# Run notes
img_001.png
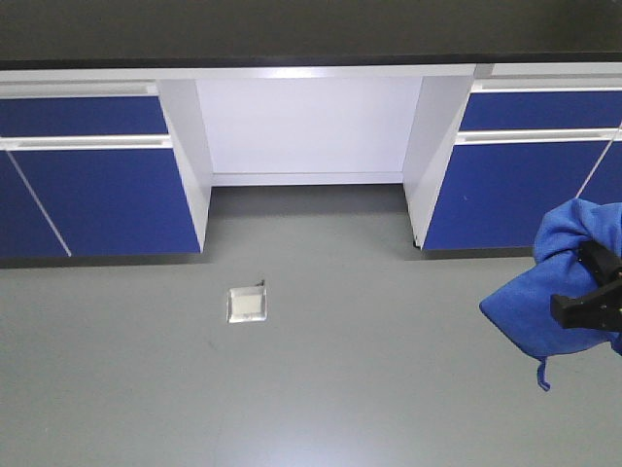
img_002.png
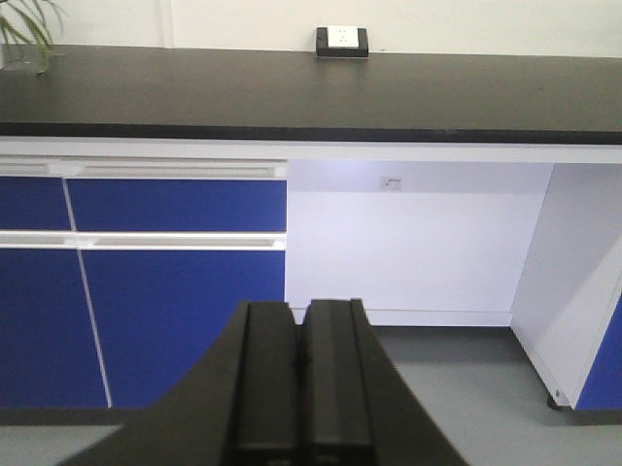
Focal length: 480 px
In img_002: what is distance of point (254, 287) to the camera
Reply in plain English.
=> Around 0.95 meters.
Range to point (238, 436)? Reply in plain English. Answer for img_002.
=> Around 0.08 meters.
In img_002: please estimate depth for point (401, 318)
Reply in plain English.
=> The camera is 1.44 meters from point (401, 318).
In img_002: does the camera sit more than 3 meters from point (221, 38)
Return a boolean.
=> false
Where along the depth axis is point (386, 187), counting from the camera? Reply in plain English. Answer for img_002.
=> Approximately 1.24 meters.
